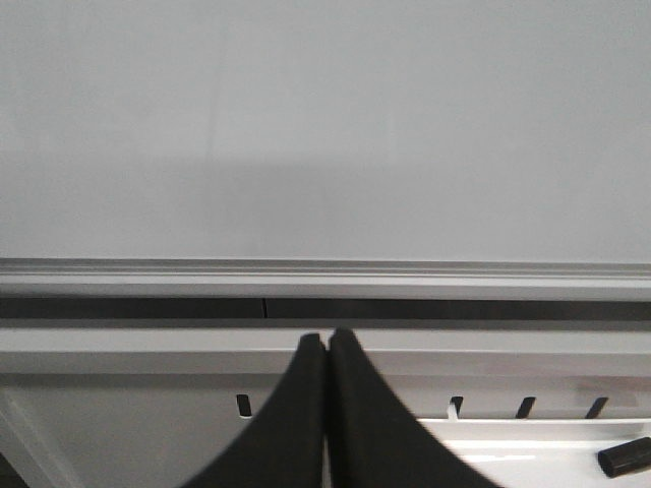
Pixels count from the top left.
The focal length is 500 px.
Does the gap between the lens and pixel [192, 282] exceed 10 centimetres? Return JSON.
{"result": true}

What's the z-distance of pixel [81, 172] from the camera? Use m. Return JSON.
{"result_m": 0.186}

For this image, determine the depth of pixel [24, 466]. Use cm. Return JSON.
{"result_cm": 32.8}

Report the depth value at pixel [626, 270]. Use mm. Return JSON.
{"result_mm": 241}

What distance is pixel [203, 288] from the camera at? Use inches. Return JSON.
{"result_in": 8.7}

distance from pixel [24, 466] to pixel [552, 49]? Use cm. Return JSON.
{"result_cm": 38.3}

